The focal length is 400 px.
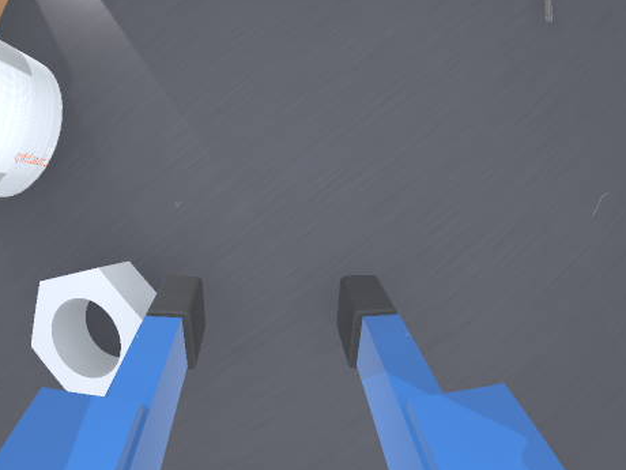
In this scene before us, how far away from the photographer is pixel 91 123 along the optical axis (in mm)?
116

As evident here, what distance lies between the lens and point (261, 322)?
0.390 feet

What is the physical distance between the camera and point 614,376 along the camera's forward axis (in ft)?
0.396

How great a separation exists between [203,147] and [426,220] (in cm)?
7.2

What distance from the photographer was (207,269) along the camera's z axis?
11.8 centimetres

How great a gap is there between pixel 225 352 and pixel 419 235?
7.0 cm

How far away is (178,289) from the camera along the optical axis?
9.6cm

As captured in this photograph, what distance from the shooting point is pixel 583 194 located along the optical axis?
0.118m

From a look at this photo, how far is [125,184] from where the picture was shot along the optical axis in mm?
117

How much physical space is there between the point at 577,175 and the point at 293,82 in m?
0.103

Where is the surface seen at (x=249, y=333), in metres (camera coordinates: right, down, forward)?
(-0.019, 0.030, 0.119)

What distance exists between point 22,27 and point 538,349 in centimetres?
23.0

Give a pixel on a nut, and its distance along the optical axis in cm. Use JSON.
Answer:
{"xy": [70, 326], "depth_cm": 10.9}

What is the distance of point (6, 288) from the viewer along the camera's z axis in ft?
0.388

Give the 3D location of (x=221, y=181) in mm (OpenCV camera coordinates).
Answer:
(-28, -16, 117)
